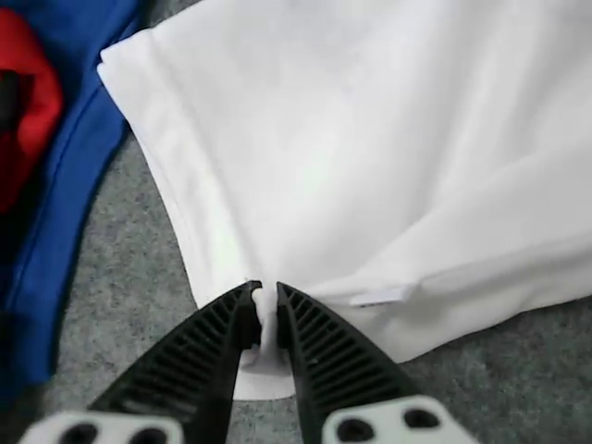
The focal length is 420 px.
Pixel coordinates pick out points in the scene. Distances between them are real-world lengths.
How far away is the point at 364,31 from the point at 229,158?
2.53 inches

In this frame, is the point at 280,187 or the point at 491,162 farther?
the point at 280,187

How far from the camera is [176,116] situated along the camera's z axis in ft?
0.51

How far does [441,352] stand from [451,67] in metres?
0.09

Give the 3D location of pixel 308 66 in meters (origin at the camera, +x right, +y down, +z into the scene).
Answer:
(0.008, -0.054, 0.149)

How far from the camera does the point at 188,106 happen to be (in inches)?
6.17

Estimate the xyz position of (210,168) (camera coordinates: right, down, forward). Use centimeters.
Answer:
(-2.7, -1.8, 15.3)

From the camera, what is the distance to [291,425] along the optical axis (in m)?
0.14

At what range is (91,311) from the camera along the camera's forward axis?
0.532 ft

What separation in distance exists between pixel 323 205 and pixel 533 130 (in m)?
0.07

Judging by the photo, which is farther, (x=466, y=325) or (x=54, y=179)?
(x=54, y=179)

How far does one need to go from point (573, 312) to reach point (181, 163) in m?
0.14

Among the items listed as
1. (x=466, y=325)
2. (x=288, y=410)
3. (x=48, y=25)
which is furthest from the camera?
(x=48, y=25)

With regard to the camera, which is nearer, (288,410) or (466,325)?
(466,325)

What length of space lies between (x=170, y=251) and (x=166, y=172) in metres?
0.03

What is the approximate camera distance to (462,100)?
137 mm

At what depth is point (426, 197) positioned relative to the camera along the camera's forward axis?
135 millimetres

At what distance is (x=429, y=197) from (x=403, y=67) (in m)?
0.04

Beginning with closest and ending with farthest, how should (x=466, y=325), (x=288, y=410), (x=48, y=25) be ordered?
(x=466, y=325) < (x=288, y=410) < (x=48, y=25)

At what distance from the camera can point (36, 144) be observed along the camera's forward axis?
0.16m

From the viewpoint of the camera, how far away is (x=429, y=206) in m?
0.13

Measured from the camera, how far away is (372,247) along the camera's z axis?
0.14 m

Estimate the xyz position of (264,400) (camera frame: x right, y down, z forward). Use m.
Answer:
(-0.008, 0.064, 0.147)
